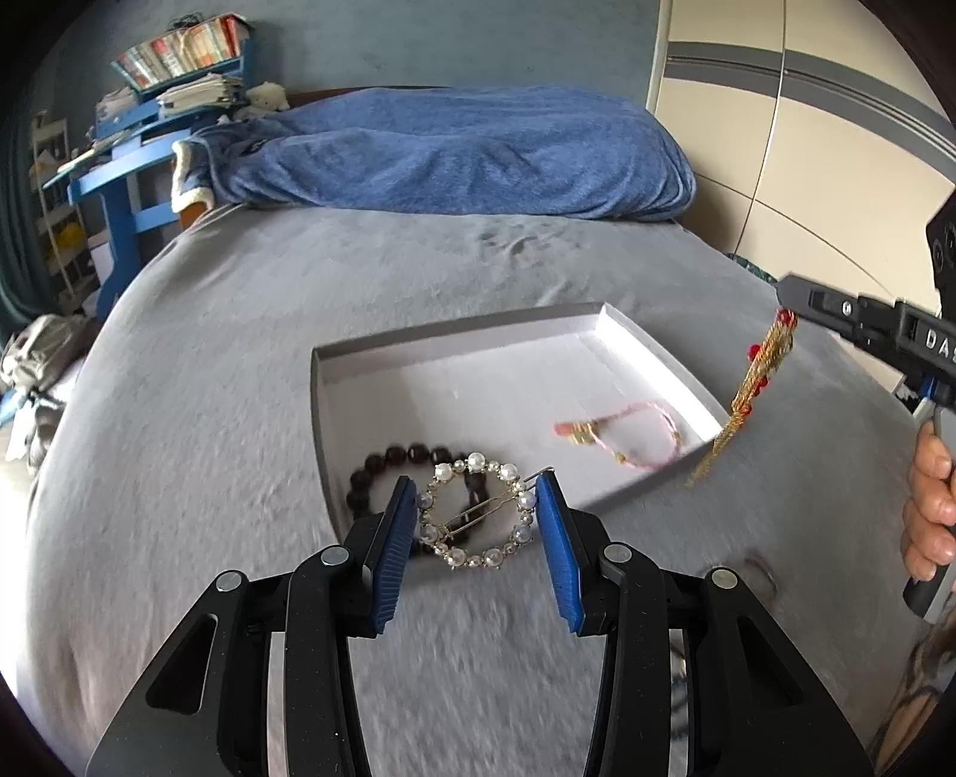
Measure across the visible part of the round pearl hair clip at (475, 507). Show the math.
Real size ≈ 4.1 cm
Opposite edges: (474, 452), (478, 568)
Apparent size = √((478 - 474)² + (568 - 452)²) = 116 px
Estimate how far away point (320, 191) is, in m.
0.684
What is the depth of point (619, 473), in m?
0.244
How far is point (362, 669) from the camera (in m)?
0.138
